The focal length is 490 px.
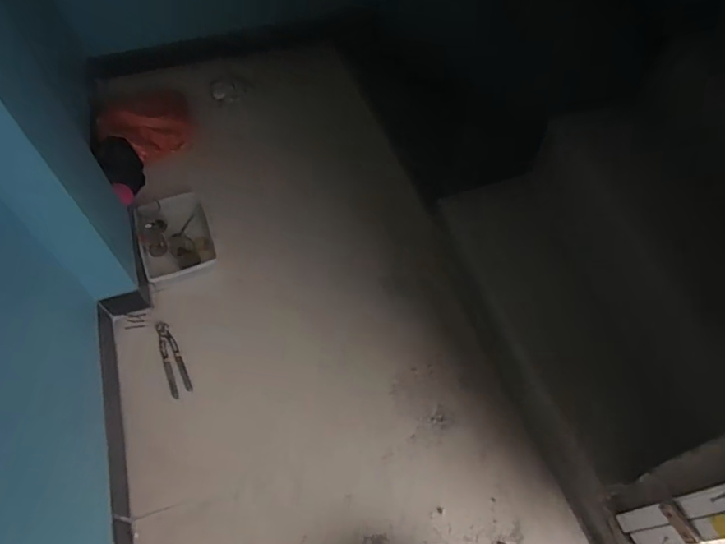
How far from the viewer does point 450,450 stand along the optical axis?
3.922 feet

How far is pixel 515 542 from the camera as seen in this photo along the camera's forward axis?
108.8 centimetres

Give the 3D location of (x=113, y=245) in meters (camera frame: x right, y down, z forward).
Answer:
(-0.618, -0.066, 1.223)

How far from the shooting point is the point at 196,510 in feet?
3.727

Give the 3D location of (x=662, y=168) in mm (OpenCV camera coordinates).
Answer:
(750, -259, 1229)

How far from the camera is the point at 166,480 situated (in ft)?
3.804

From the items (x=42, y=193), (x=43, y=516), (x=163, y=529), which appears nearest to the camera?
(x=43, y=516)

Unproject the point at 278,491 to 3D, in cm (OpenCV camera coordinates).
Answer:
(-19.6, 51.3, 114.9)

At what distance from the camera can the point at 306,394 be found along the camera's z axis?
51.29 inches

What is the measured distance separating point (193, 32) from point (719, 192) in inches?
67.08

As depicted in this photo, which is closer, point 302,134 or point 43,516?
point 43,516

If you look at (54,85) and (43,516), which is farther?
(54,85)

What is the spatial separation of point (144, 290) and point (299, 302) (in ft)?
1.417

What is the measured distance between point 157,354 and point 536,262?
3.548 feet

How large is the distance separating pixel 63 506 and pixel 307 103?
60.49 inches

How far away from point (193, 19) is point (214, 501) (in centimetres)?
157.5

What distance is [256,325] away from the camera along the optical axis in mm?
1425

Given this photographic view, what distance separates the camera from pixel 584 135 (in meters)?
1.412

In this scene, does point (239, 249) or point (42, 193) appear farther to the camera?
point (239, 249)

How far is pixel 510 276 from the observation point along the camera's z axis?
1437mm

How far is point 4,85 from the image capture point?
0.878m

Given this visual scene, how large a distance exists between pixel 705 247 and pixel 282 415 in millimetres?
1076

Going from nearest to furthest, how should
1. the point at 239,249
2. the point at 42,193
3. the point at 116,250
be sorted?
1. the point at 42,193
2. the point at 116,250
3. the point at 239,249
